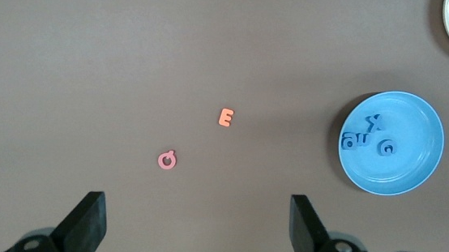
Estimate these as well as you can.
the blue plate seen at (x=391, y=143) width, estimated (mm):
192
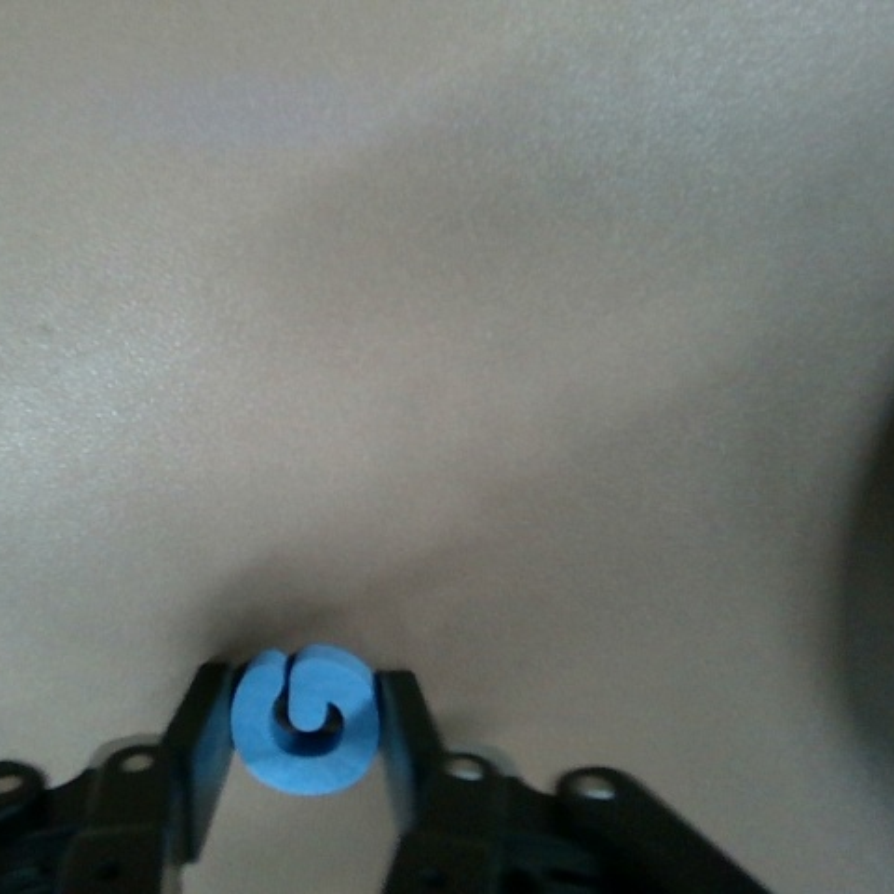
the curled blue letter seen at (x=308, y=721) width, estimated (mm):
30
